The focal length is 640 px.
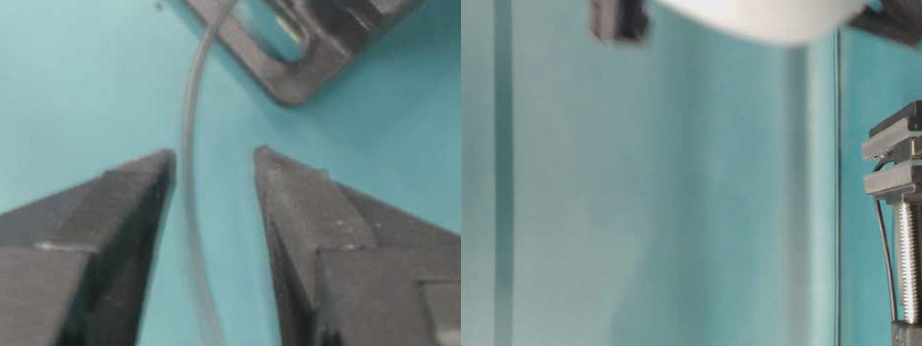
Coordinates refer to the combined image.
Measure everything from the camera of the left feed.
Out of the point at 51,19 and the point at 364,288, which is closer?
the point at 364,288

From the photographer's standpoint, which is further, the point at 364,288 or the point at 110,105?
the point at 110,105

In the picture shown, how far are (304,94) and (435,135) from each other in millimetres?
61

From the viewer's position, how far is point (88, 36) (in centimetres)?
25.6

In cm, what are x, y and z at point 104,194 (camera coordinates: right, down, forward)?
(-2.3, 0.4, 11.6)

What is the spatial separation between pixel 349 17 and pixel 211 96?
6.4 cm

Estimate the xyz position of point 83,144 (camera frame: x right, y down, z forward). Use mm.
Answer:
(-57, -11, 247)

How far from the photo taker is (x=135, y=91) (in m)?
0.255

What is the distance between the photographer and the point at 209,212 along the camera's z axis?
250mm

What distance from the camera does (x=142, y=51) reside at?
0.843 feet

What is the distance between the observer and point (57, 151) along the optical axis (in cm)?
24.5

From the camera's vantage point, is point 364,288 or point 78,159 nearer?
point 364,288

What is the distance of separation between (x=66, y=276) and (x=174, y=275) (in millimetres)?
166

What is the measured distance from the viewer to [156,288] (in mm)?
242

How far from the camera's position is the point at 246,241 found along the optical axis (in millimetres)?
251

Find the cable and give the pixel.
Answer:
[191,111]

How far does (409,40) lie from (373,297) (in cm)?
21.0

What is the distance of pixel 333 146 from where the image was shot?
0.856 feet
